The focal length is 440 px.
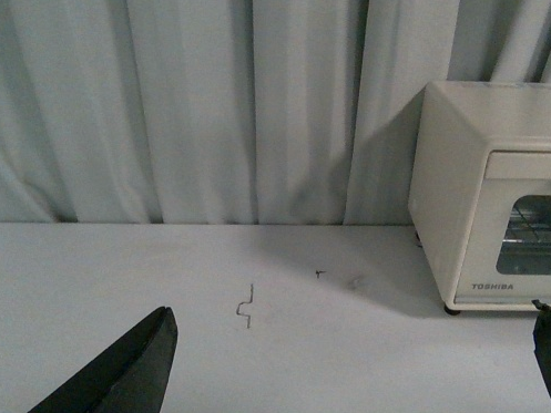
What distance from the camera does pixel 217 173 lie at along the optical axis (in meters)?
0.57

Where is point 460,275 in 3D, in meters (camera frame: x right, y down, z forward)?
(0.173, 0.064, 0.400)

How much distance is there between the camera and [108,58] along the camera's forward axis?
49.8cm

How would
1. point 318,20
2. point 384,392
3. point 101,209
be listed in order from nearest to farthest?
point 384,392, point 318,20, point 101,209

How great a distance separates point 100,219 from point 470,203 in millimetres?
478

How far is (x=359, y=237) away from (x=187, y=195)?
0.23m

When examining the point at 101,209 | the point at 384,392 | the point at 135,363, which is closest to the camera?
the point at 135,363

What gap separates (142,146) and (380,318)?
35.1 cm

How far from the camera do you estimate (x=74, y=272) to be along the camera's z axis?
530 mm

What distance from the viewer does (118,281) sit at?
515 millimetres

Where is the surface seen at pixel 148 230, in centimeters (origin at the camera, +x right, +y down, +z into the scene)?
(-17.1, 3.3, 60.7)

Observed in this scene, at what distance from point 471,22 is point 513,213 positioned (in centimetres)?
22.6

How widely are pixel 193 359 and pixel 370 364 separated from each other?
0.17 m

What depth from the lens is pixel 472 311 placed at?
0.46 meters

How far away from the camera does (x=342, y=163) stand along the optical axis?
552 mm

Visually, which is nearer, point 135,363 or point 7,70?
point 135,363

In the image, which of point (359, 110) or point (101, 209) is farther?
point (101, 209)

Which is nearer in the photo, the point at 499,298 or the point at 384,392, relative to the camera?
the point at 384,392

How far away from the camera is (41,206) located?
24.25 inches

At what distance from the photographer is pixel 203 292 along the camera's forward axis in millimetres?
497

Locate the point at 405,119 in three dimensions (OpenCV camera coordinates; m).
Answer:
(0.152, -0.102, 0.511)

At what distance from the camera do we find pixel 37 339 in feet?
1.46

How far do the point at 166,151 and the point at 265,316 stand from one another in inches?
9.33
